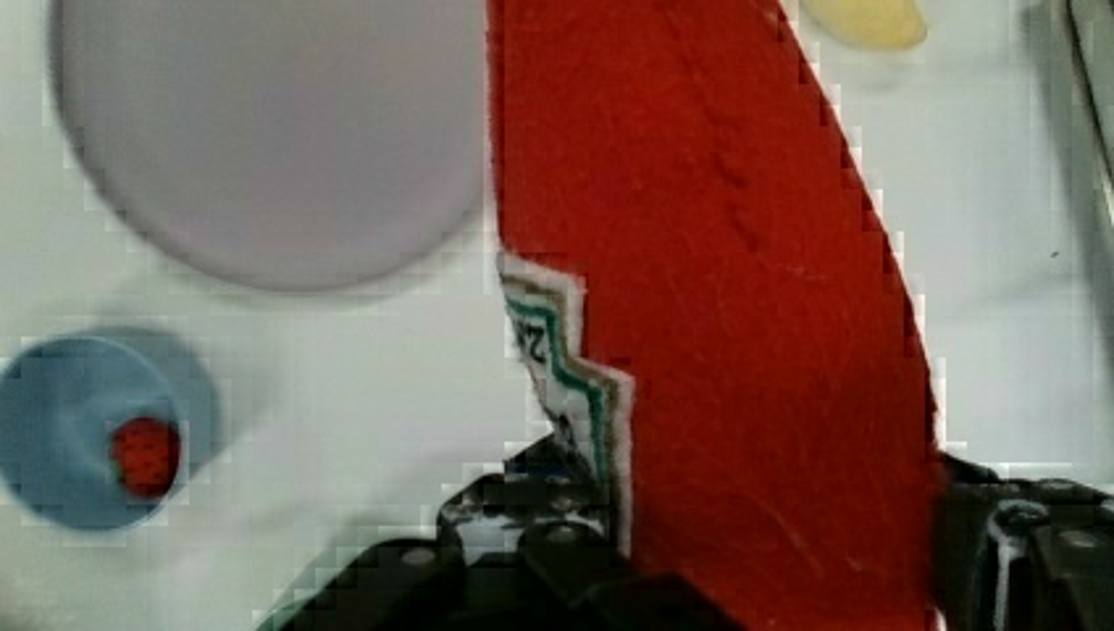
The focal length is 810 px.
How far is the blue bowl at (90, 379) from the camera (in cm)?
41.3
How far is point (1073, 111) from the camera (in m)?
0.437
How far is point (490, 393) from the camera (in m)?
0.429
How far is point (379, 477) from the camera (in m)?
0.424
